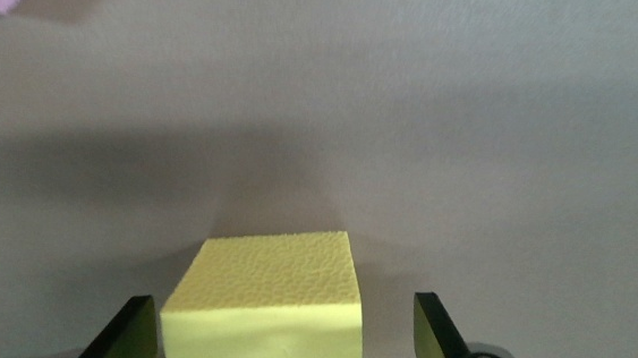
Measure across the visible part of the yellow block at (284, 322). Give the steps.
Physical size ≈ 5.8 cm
Edges: (161, 324), (360, 321)
Size in pixels = √((360 - 161)² + (324 - 321)²) = 199 px
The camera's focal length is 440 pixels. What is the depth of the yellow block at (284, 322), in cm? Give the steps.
Distance = focal length × physical size / size in pixels = 440 × 5.8 / 199 = 12.8 cm
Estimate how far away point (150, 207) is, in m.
0.184
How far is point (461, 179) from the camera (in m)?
0.181
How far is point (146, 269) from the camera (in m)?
0.189
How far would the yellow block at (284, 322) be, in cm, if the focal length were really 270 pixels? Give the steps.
Distance = focal length × physical size / size in pixels = 270 × 5.8 / 199 = 7.9 cm
